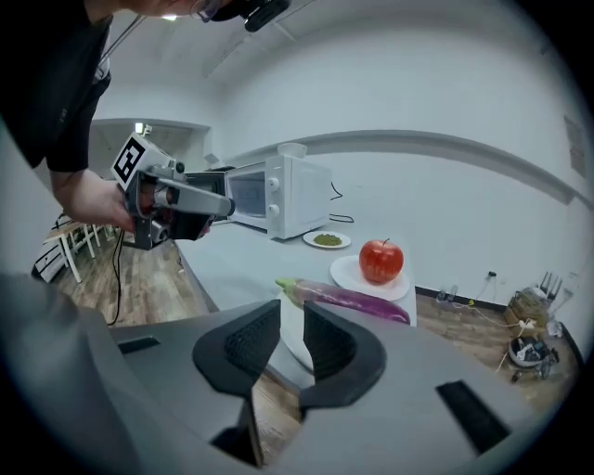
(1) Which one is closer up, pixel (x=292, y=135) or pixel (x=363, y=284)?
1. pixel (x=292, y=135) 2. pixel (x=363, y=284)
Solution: 2
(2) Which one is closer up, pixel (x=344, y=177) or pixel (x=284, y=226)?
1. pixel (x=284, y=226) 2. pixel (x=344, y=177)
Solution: 1
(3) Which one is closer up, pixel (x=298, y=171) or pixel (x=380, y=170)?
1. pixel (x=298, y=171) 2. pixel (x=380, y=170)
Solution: 1
